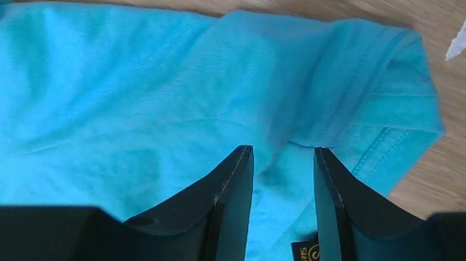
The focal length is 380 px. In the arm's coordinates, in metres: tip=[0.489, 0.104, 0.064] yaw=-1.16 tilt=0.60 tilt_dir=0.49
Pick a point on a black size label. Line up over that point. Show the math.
Black size label: at (307, 257)
Going straight down, the gripper lands at: (285, 132)
Gap right in the picture ≈ 0.012 m
Gap up in the picture ≈ -0.075 m
Picture right, in the arm's axes = (cos(yaw), sin(yaw)) = (cos(-1.16), sin(-1.16)) = (0.399, -0.917)
Picture up, in the arm's axes = (-sin(yaw), cos(yaw)) = (0.917, 0.399)
Move = gap right × picture right + gap up × picture up = 0.012 × (0.399, -0.917) + (-0.075) × (0.917, 0.399) = (-0.064, -0.041) m
New position = tip + move = (0.489, 0.104) + (-0.064, -0.041) = (0.425, 0.063) m
Length of the move = √((-0.064)² + (-0.041)²) = 0.076 m
Already lined up (within 0.02 m)? 0.076 ≥ 0.02, so no
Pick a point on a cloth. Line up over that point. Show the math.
Cloth: at (112, 105)
Going straight down, the gripper lands at: (285, 132)
Gap right in the picture ≈ -0.083 m
Gap up in the picture ≈ 0.011 m
Picture right, in the arm's axes = (cos(yaw), sin(yaw)) = (cos(-1.16), sin(-1.16)) = (0.399, -0.917)
Picture up, in the arm's axes = (-sin(yaw), cos(yaw)) = (0.917, 0.399)
Move = gap right × picture right + gap up × picture up = -0.083 × (0.399, -0.917) + 0.011 × (0.917, 0.399) = (-0.023, 0.081) m
New position = tip + move = (0.489, 0.104) + (-0.023, 0.081) = (0.466, 0.185) m
Length of the move = √((-0.023)² + 0.081²) = 0.084 m
Already lined up (within 0.02 m)? 0.084 ≥ 0.02, so no
